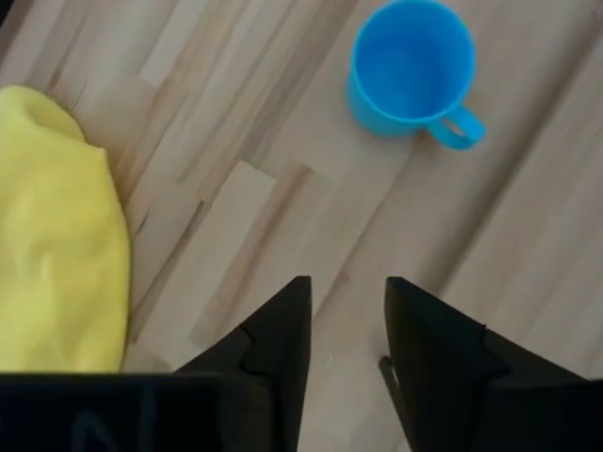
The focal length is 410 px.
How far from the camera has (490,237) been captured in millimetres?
334

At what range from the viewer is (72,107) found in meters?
0.39

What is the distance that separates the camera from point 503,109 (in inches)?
14.51

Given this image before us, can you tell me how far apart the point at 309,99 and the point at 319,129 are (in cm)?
2.9

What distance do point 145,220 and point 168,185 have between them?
4.1 centimetres

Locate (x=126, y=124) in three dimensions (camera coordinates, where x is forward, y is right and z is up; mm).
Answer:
(387, -164, 95)

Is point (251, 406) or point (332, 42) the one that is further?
point (332, 42)

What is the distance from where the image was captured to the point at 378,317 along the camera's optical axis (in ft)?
1.27

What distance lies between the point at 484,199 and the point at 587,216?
8.3 centimetres

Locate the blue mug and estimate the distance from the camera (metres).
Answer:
[410, 65], 0.362 metres

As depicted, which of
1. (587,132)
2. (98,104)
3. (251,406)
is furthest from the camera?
(98,104)

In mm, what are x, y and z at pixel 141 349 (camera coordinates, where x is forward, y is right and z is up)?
(399, -156, -121)

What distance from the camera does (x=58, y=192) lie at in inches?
13.99

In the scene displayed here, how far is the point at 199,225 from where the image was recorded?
389mm

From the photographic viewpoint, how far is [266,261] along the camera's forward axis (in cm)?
38.8

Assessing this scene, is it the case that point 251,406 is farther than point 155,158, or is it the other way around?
point 155,158

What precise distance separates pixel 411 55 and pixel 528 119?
12.5 cm

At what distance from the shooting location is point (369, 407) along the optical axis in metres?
0.39
